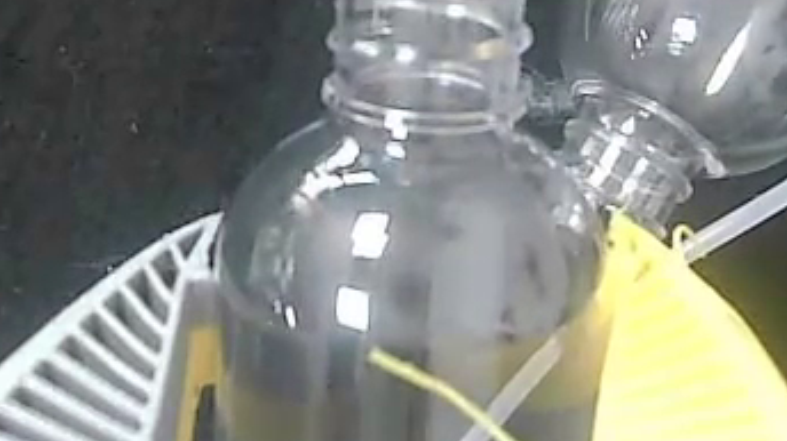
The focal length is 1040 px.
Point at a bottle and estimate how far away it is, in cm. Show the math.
Pixel: (408, 227)
Edge pixels: (219, 312), (590, 318)
Size in the image = √((590 - 219)² + (318 - 312)²) = 371 px
True size ≈ 3.9 cm
Depth = focal length · true size / size in the image = 1040 · 3.9 / 371 = 10.9 cm
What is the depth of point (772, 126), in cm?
14.1
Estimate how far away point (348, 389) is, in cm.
10.4
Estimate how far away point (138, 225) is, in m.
0.17
